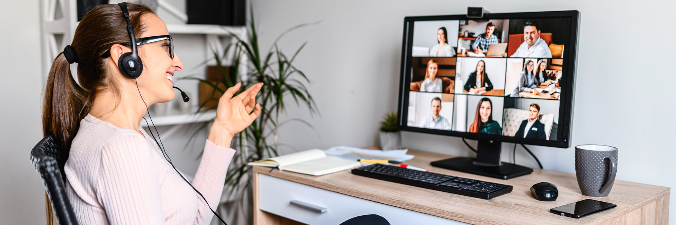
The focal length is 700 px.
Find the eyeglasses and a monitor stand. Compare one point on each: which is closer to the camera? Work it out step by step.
Eyeglasses: at (146, 42), depth: about 143.7 cm
Monitor stand: at (485, 162), depth: about 185.9 cm
Depths: 143.7 < 185.9
Closer to the camera: eyeglasses
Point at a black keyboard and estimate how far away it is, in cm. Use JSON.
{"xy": [433, 180], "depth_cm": 162.5}
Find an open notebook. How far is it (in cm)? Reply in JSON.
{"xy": [307, 163], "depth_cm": 184.5}
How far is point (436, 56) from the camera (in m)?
1.87
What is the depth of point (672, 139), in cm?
168.1
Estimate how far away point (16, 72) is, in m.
2.26
